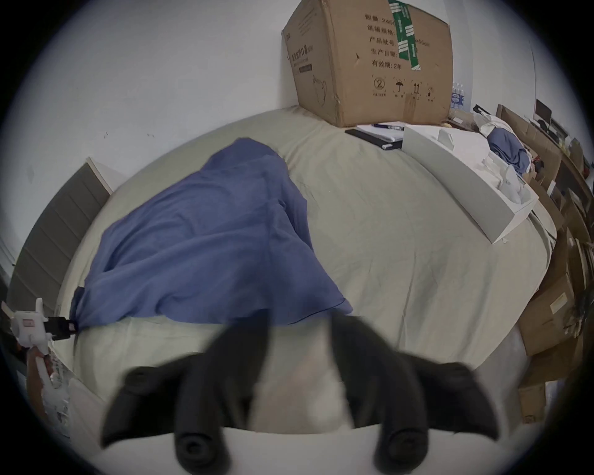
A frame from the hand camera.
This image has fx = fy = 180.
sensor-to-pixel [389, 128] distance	38.3 cm.
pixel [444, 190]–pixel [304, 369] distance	32.6 cm.
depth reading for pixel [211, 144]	58.9 cm.
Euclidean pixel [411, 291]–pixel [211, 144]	76.5 cm.
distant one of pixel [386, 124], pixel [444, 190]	Pixel [386, 124].
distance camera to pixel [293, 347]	13.8 cm.
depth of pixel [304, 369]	12.4 cm.
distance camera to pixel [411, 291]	14.8 cm.
